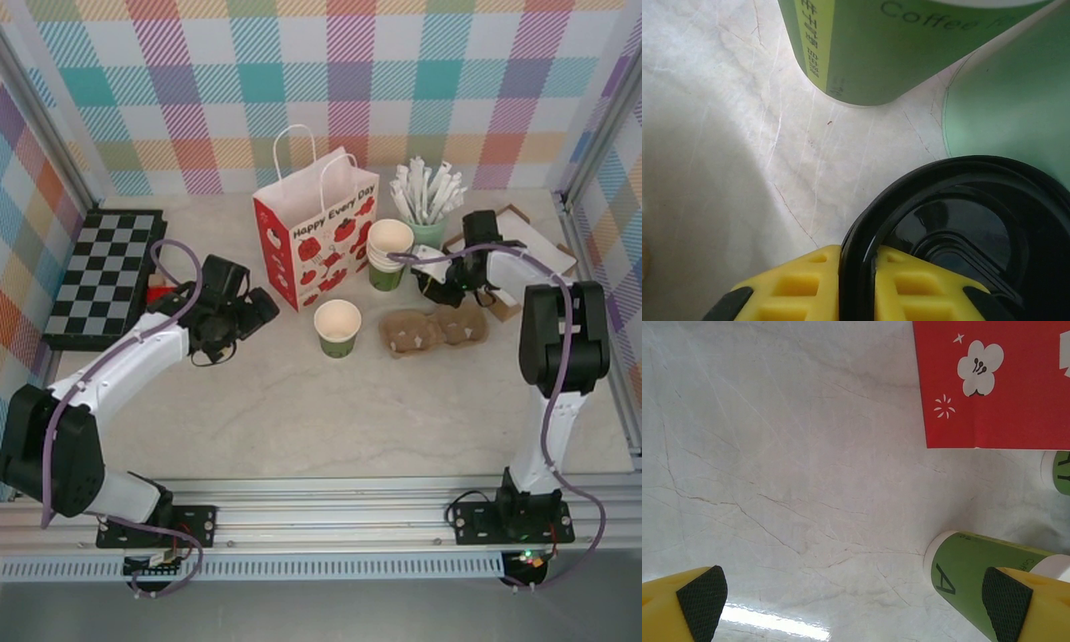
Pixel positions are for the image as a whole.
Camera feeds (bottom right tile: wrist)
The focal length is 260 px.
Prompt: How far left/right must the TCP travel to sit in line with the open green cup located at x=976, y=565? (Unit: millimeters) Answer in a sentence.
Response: That's 94 millimetres to the right.

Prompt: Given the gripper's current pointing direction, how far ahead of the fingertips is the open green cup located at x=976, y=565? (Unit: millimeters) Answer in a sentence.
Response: That'd be 81 millimetres.

